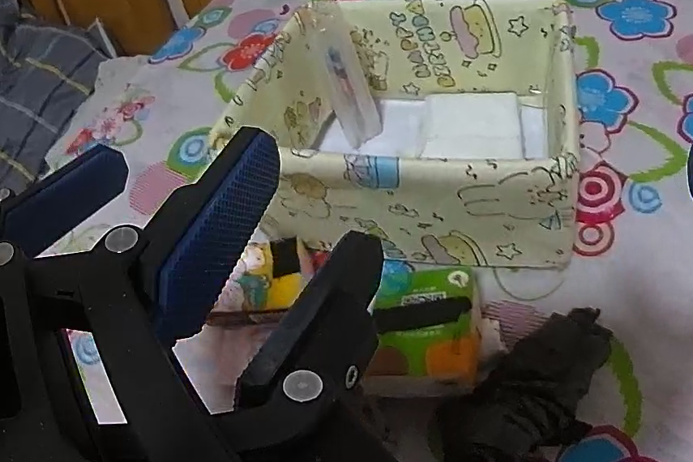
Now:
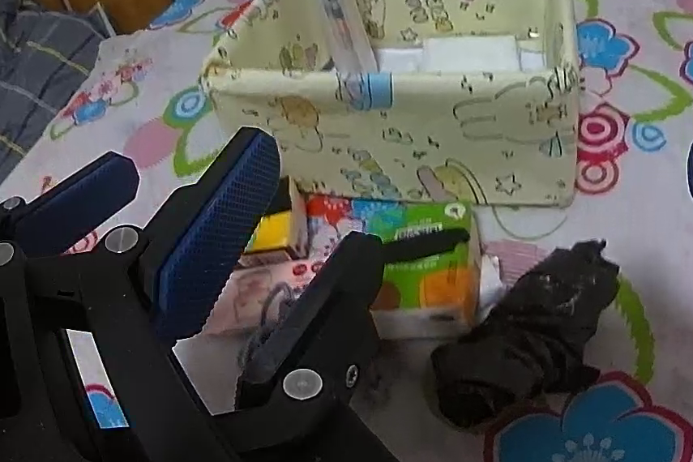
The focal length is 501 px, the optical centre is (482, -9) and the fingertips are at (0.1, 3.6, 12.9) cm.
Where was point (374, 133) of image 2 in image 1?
[381, 207]
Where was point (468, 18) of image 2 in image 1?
[470, 74]
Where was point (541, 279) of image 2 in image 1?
[538, 346]
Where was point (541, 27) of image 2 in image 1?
[542, 86]
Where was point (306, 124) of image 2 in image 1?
[314, 196]
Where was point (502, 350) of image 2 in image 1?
[503, 416]
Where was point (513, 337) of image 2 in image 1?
[513, 403]
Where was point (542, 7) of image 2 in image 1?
[544, 67]
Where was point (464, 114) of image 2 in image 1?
[468, 196]
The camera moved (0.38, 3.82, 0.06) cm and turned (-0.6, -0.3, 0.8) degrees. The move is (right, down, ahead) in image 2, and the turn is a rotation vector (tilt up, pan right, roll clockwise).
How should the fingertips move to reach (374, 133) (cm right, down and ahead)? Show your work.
Same point in image 1: (381, 207)
Lens distortion: too large to triangulate
Estimated depth ≈ 23.4 cm
Right of the camera ≈ -5.3 cm
Down from the camera ≈ 6.9 cm
Offset = (right, down, depth) - fingertips = (-5.3, 6.9, 23.4) - (0.1, 3.6, 12.9) = (-5.4, 3.3, 10.5) cm
Would closing now pinch that exact spot? no
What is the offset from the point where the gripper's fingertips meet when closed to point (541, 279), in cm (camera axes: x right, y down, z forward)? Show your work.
Same point in image 1: (538, 346)
Lens distortion: too large to triangulate
Estimated depth ≈ 19.0 cm
Right of the camera ≈ 2.5 cm
Down from the camera ≈ 12.5 cm
Offset = (right, down, depth) - fingertips = (2.5, 12.5, 19.0) - (0.1, 3.6, 12.9) = (2.4, 8.9, 6.1) cm
Would closing now pinch that exact spot? no
